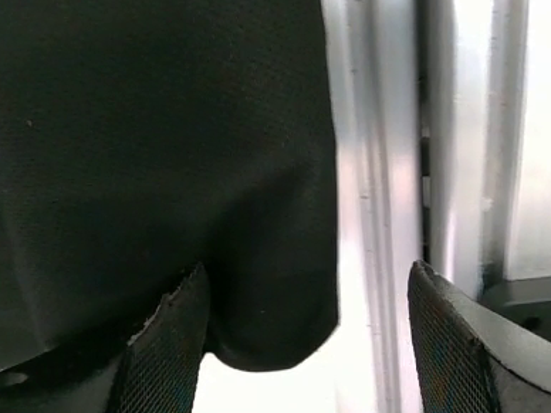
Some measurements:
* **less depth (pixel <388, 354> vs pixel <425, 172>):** Pixel <425, 172>
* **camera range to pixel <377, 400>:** 22.7 cm
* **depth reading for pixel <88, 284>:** 14.2 cm
